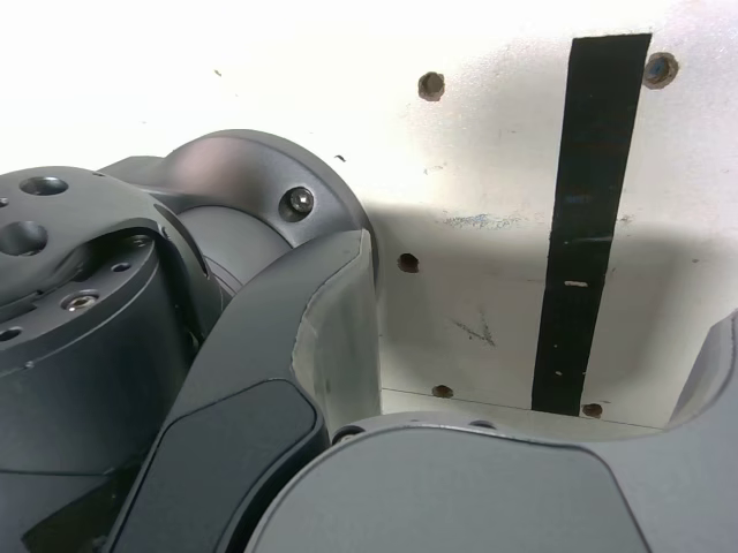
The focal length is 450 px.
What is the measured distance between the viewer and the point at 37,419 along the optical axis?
7.9cm

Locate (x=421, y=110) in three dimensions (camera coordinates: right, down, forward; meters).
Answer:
(0.018, -0.055, 0.148)

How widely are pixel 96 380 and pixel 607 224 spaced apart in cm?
15.2

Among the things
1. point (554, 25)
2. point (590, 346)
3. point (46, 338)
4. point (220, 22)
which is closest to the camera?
point (46, 338)

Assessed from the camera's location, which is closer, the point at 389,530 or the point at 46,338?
the point at 389,530

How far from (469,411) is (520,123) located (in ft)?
0.44

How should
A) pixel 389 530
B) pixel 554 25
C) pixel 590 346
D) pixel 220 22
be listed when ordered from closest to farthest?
pixel 389 530
pixel 554 25
pixel 220 22
pixel 590 346

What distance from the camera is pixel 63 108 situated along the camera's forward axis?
18.8 cm

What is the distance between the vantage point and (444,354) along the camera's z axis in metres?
0.20

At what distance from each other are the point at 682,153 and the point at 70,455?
173 mm

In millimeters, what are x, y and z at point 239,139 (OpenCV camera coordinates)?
(-45, -49, 160)

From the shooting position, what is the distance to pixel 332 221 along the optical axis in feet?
0.52

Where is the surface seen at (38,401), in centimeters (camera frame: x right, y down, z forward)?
(-5.7, 2.2, 7.8)

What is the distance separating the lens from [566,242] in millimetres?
157

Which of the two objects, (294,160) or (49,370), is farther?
(294,160)

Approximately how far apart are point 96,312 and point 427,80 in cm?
11.5

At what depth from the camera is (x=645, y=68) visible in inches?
4.91

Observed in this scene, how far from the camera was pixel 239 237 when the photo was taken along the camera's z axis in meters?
0.15

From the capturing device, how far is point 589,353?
17.8 cm

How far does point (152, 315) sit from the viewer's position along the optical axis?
3.66 inches

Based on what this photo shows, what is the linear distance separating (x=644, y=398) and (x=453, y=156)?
127mm

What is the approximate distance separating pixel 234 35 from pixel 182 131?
0.04 m
